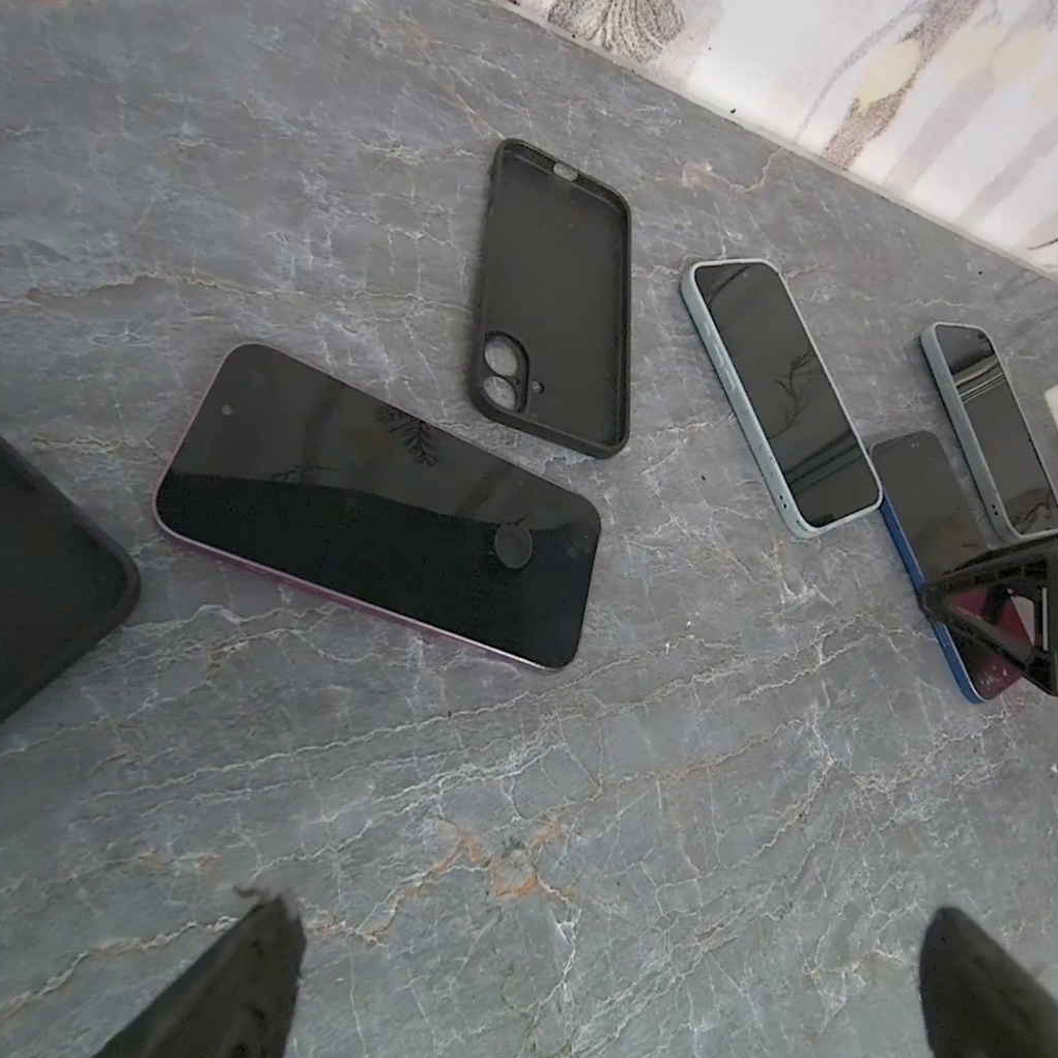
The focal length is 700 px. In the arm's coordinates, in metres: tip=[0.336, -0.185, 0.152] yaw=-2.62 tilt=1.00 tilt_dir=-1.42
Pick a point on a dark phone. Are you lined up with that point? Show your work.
Dark phone: at (314, 484)
Where the gripper would land if lowered vertically: (364, 912)
Gap right in the picture ≈ -0.036 m
Gap up in the picture ≈ 0.121 m
Picture right, in the arm's axes = (cos(yaw), sin(yaw)) = (cos(-2.62), sin(-2.62)) = (-0.867, -0.498)
Picture up, in the arm's axes = (-sin(yaw), cos(yaw)) = (0.498, -0.867)
Move = gap right × picture right + gap up × picture up = -0.036 × (-0.867, -0.498) + 0.121 × (0.498, -0.867) = (0.091, -0.087) m
New position = tip + move = (0.336, -0.185) + (0.091, -0.087) = (0.427, -0.272) m
Length of the move = √(0.091² + (-0.087)²) = 0.126 m
Lined up (within 0.02 m)? 0.126 ≥ 0.02, so no
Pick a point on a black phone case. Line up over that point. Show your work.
Black phone case: at (556, 217)
Where the gripper would land if lowered vertically: (364, 912)
Gap right in the picture ≈ 0.050 m
Gap up in the picture ≈ 0.285 m
Picture right, in the arm's axes = (cos(yaw), sin(yaw)) = (cos(-2.62), sin(-2.62)) = (-0.867, -0.498)
Picture up, in the arm's axes = (-sin(yaw), cos(yaw)) = (0.498, -0.867)
Move = gap right × picture right + gap up × picture up = 0.050 × (-0.867, -0.498) + 0.285 × (0.498, -0.867) = (0.099, -0.272) m
New position = tip + move = (0.336, -0.185) + (0.099, -0.272) = (0.435, -0.457) m
Length of the move = √(0.099² + (-0.272)²) = 0.289 m
Lined up to begin with (within 0.02 m)? 0.289 ≥ 0.02, so no
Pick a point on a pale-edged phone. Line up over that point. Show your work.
Pale-edged phone: at (764, 354)
Where the gripper would land if lowered vertically: (364, 912)
Gap right in the picture ≈ 0.170 m
Gap up in the picture ≈ 0.248 m
Picture right, in the arm's axes = (cos(yaw), sin(yaw)) = (cos(-2.62), sin(-2.62)) = (-0.867, -0.498)
Picture up, in the arm's axes = (-sin(yaw), cos(yaw)) = (0.498, -0.867)
Move = gap right × picture right + gap up × picture up = 0.170 × (-0.867, -0.498) + 0.248 × (0.498, -0.867) = (-0.024, -0.300) m
New position = tip + move = (0.336, -0.185) + (-0.024, -0.300) = (0.312, -0.485) m
Length of the move = √((-0.024)² + (-0.300)²) = 0.301 m
Lined up to begin with (within 0.02 m)? 0.301 ≥ 0.02, so no
